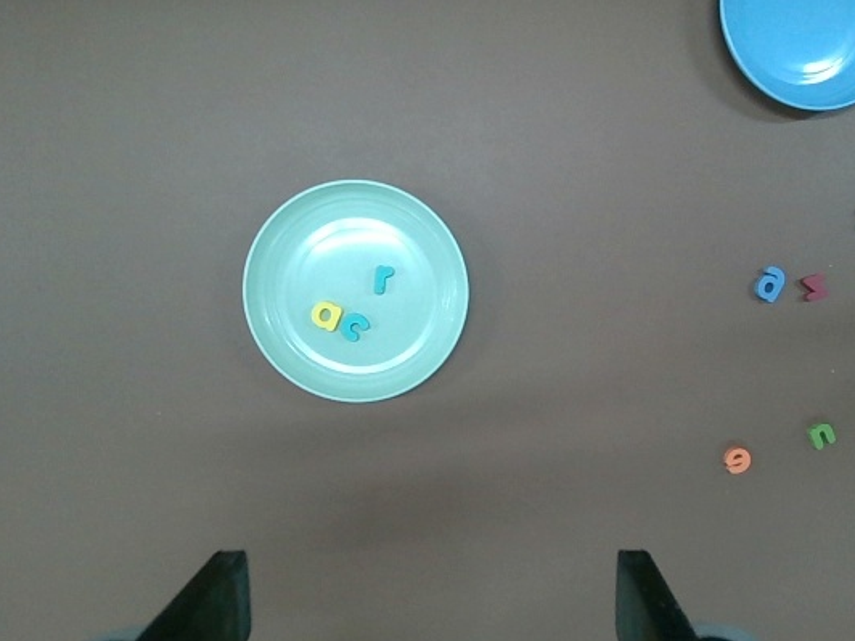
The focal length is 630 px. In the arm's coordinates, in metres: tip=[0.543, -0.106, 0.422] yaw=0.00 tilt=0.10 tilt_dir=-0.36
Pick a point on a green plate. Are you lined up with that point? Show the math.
Green plate: at (327, 243)
Where the gripper would land: (420, 340)
Gap right in the image ≈ -0.081 m
Gap up in the image ≈ 0.092 m
Image right, in the arm's axes = (cos(yaw), sin(yaw)) = (cos(0.00), sin(0.00)) = (1.000, 0.000)
Image up, in the arm's axes = (-sin(yaw), cos(yaw)) = (0.000, 1.000)
Move = gap right · image right + gap up · image up = -0.081 · (1.000, 0.000) + 0.092 · (0.000, 1.000) = (-0.081, 0.092) m
Target = tip + move = (0.543, -0.106) + (-0.081, 0.092) = (0.462, -0.014) m
Length of the move = √((-0.081)² + 0.092²) = 0.123 m
Lined up (within 0.02 m)? 0.123 ≥ 0.02, so no
